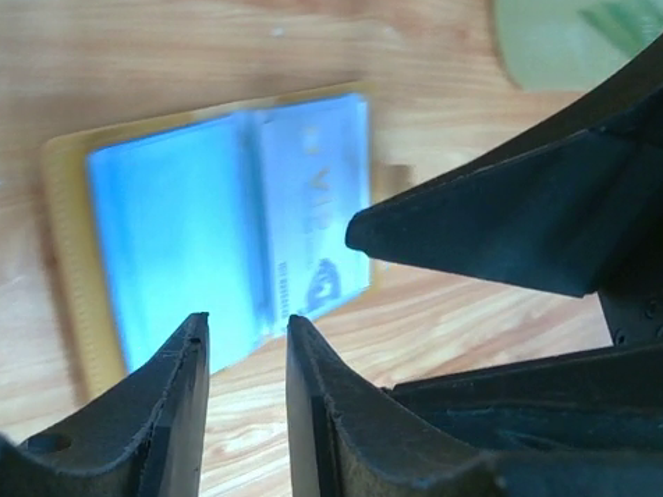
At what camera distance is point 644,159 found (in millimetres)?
159

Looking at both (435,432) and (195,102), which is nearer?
(435,432)

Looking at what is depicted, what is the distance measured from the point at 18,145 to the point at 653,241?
0.604ft

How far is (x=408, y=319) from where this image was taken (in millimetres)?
346

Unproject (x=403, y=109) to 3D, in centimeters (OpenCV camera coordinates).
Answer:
(3.4, -6.9, 30.5)

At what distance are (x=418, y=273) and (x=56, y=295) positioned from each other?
20.6cm

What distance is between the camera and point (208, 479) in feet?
0.843

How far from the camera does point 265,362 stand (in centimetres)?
27.0

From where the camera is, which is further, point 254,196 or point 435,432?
point 254,196

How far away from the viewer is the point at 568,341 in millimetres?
520

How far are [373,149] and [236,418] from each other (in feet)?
0.464

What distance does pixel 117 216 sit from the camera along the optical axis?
0.193m

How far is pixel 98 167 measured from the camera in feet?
0.609

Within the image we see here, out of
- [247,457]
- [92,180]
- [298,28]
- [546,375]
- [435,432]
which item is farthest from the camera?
[247,457]

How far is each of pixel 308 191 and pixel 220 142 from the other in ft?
0.158

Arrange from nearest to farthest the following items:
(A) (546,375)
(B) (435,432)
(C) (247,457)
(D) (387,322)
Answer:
(B) (435,432) → (A) (546,375) → (C) (247,457) → (D) (387,322)

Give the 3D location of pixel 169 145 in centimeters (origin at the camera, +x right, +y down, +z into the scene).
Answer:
(-5.6, -3.6, 20.3)

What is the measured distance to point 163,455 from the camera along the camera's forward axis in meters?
0.069

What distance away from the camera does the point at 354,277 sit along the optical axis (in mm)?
286

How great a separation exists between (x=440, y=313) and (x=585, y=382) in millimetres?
258

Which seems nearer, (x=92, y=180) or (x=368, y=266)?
(x=92, y=180)

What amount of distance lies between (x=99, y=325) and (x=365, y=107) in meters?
0.150

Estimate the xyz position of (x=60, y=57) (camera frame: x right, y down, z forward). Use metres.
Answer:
(-0.084, -0.060, 0.178)
